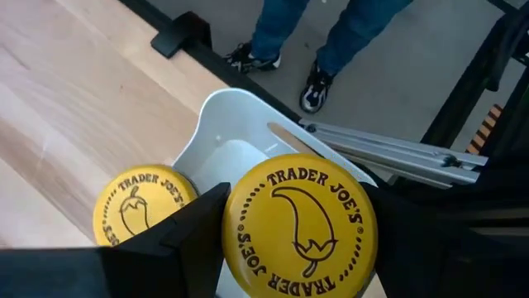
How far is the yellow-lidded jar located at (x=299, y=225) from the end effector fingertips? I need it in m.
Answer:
Around 0.030 metres
